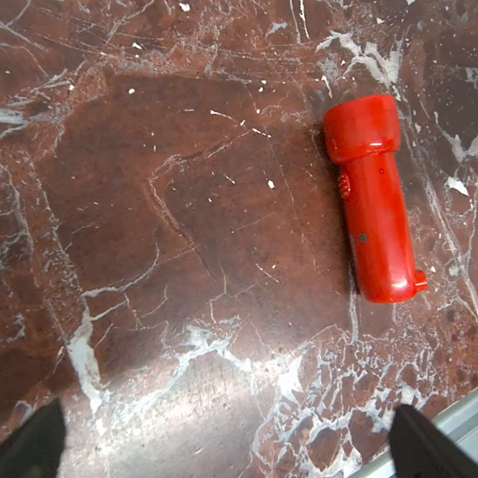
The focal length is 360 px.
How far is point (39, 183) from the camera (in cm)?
17.5
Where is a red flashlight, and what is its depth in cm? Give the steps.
Position in the image: (361, 124)
Edges: (357, 99), (391, 302)
Size in pixels = sqrt((391 - 357)^2 + (302 - 99)^2) = 206 px
Physical size: about 11.9 cm
Distance from the camera = focal length * physical size / size in pixels = 360 * 11.9 / 206 = 20.8 cm
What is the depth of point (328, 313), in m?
0.24
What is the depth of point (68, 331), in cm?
17.2
